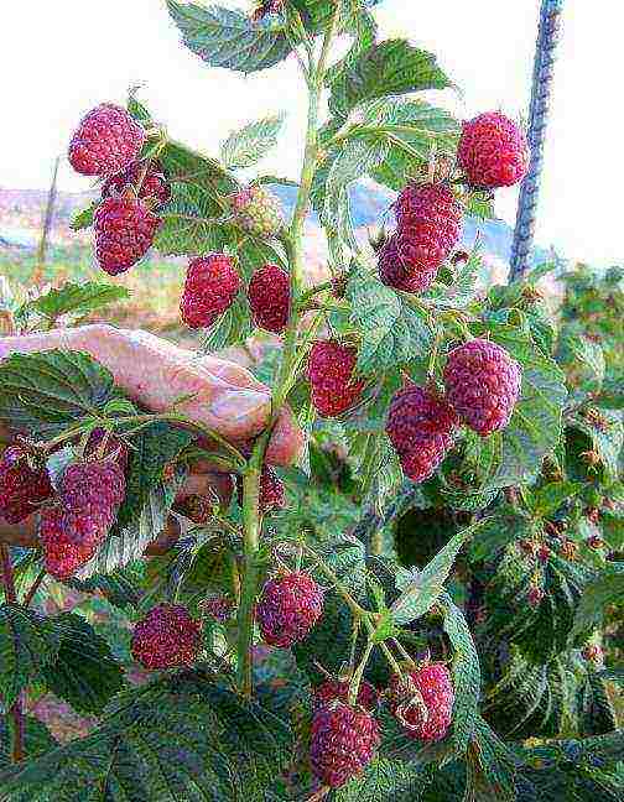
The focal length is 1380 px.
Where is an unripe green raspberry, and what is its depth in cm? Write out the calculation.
Position in the image: (258, 212)
Endpoints: (238, 192), (277, 232)
Span in pixels = √((277 − 238)² + (232 − 192)²) = 56 px
True span ≈ 1.6 cm
Distance from the camera = focal length × true span / span in pixels = 1380 × 1.6 / 56 = 39.4 cm
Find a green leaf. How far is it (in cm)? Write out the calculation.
Position in the image: (528, 411)
Endpoints: (519, 483), (529, 334)
Span in pixels = √((529 − 519)² + (483 − 334)²) = 149 px
True span ≈ 4.0 cm
Distance from the camera = focal length × true span / span in pixels = 1380 × 4.0 / 149 = 37.0 cm
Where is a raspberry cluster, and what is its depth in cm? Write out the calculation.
Position in the image: (81, 515)
Endpoints: (51, 574), (108, 459)
Span in pixels = √((108 − 51)² + (574 − 459)²) = 128 px
True span ≈ 3.5 cm
Distance from the camera = focal length × true span / span in pixels = 1380 × 3.5 / 128 = 37.7 cm
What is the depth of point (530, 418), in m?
0.373
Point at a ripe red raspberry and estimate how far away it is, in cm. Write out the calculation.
Position in the image: (482, 385)
Endpoints: (473, 339), (490, 433)
Span in pixels = √((490 − 473)² + (433 − 339)²) = 96 px
True span ≈ 2.4 cm
Distance from the camera = focal length × true span / span in pixels = 1380 × 2.4 / 96 = 34.5 cm
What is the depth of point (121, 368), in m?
0.452
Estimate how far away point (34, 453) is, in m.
0.397
